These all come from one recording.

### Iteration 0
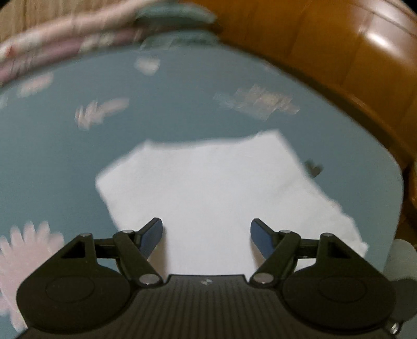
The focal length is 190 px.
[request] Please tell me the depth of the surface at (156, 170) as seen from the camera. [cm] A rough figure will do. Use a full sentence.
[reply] The estimated depth of the surface at (156, 170) from the camera is 22 cm.
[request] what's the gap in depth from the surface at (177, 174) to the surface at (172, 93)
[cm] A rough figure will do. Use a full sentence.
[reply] Behind the surface at (177, 174), at a greater camera distance, sits the surface at (172, 93), by 16 cm.
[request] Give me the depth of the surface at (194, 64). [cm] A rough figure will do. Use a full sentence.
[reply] From the viewpoint of this photo, the surface at (194, 64) is 54 cm away.
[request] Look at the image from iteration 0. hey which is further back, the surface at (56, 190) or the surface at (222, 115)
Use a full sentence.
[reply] Between the surface at (56, 190) and the surface at (222, 115), the more distant from the lens is the surface at (222, 115).
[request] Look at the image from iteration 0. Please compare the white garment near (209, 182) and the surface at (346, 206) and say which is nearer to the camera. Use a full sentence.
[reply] Measured from the camera, the closer of the white garment near (209, 182) and the surface at (346, 206) is the white garment near (209, 182).

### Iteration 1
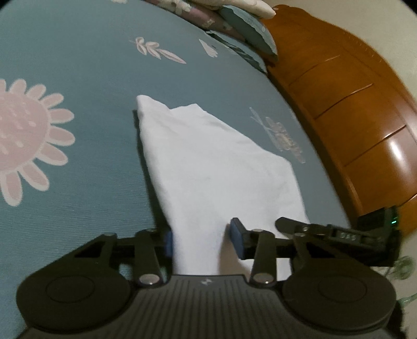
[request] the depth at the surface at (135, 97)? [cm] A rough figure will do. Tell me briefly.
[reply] The surface at (135, 97) sits 20 cm from the camera.
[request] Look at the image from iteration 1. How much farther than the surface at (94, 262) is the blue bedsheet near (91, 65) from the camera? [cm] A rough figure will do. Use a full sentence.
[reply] Behind the surface at (94, 262), at a greater camera distance, sits the blue bedsheet near (91, 65), by 12 cm.

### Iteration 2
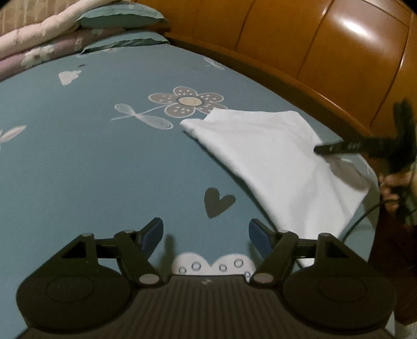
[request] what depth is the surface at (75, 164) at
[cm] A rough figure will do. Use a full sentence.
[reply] The range from the camera to the surface at (75, 164) is 21 cm.
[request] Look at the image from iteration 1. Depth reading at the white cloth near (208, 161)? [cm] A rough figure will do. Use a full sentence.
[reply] From where the picture was taken, the white cloth near (208, 161) is about 19 cm away.
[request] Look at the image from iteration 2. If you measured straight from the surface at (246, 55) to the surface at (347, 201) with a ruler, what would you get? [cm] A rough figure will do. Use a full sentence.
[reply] The straight-line distance between the surface at (246, 55) and the surface at (347, 201) is 57 cm.
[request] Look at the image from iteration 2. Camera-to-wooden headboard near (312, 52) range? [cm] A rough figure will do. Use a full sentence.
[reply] The picture puts the wooden headboard near (312, 52) at a depth of 41 cm.
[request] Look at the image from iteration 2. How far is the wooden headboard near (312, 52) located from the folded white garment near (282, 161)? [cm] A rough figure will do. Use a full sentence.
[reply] The actual distance between the wooden headboard near (312, 52) and the folded white garment near (282, 161) is close to 42 cm.
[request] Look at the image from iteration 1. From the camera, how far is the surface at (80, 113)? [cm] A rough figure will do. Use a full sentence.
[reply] Measured from the camera, the surface at (80, 113) is 14 cm away.
